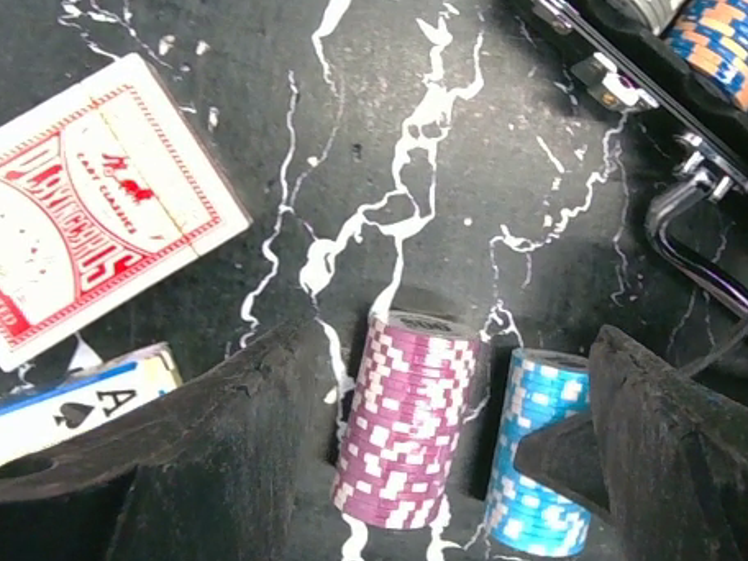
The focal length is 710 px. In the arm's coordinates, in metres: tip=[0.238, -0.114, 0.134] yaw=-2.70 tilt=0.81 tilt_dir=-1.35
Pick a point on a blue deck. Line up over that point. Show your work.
Blue deck: pixel (23, 422)
Spot straight below the gripper: (382, 273)
Error right in the picture ≈ -0.118 m
Error up in the picture ≈ -0.042 m
Picture right, in the arm's axes = (cos(yaw), sin(yaw)) = (cos(-2.70), sin(-2.70)) = (-0.904, -0.427)
Picture up, in the arm's axes = (-sin(yaw), cos(yaw)) = (0.427, -0.904)
Move = error right × picture right + error up × picture up = -0.118 × (-0.904, -0.427) + (-0.042) × (0.427, -0.904) = (0.089, 0.088) m
Goal = tip + move = (0.238, -0.114) + (0.089, 0.088) = (0.327, -0.026) m
Length of the move = √(0.089² + 0.088²) = 0.125 m
Lined up already (within 0.02 m)? 0.125 ≥ 0.02, so no
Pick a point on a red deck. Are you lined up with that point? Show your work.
Red deck: pixel (64, 209)
Spot straight below the gripper: (382, 273)
Error right in the picture ≈ -0.103 m
Error up in the picture ≈ 0.025 m
Picture right, in the arm's axes = (cos(yaw), sin(yaw)) = (cos(-2.70), sin(-2.70)) = (-0.904, -0.427)
Picture up, in the arm's axes = (-sin(yaw), cos(yaw)) = (0.427, -0.904)
Move = error right × picture right + error up × picture up = -0.103 × (-0.904, -0.427) + 0.025 × (0.427, -0.904) = (0.104, 0.021) m
Goal = tip + move = (0.238, -0.114) + (0.104, 0.021) = (0.342, -0.093) m
Length of the move = √(0.104² + 0.021²) = 0.106 m
Lined up (within 0.02 m)? 0.106 ≥ 0.02, so no
